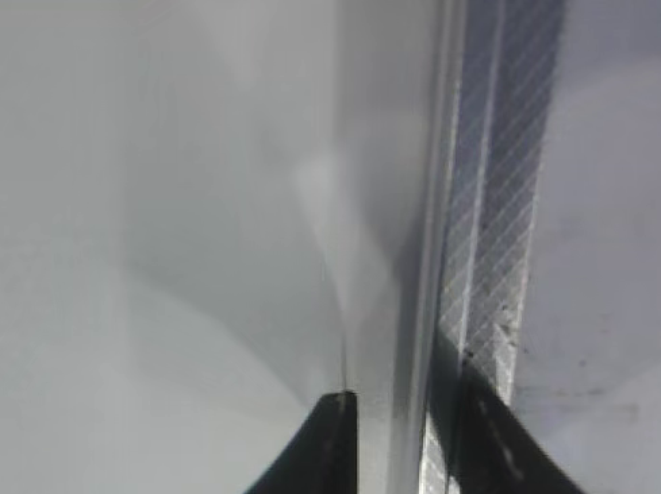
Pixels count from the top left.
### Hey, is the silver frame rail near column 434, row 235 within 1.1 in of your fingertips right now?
nope

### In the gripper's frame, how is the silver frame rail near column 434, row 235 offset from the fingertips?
0.2 in right / 1.5 in up / 0.5 in forward

